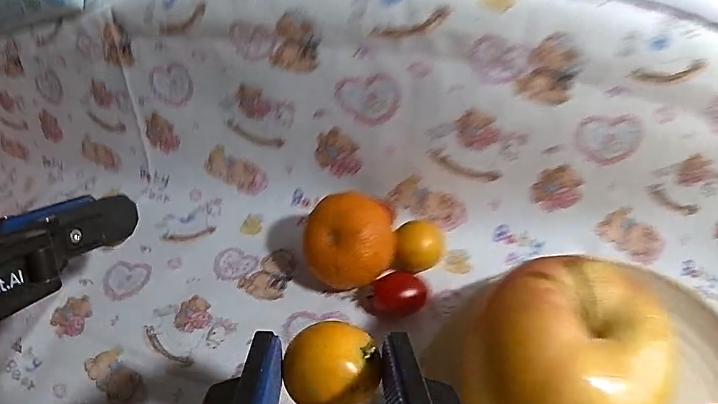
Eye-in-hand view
### Relative to the plated apple, does the small orange fruit at [350, 244] belong to the background or the foreground of the shot?
the background

### After a quarter turn clockwise, is the plated apple below or above the small orange fruit at [350, 244]?
below

### Reading the image line by line, starting at the top like a page of text, which of the plated apple or the small orange fruit at [350, 244] comes earlier?
the small orange fruit

### From the camera's view, which of the two is not the leftmost: the small orange fruit at [350, 244] or the plated apple?
the plated apple

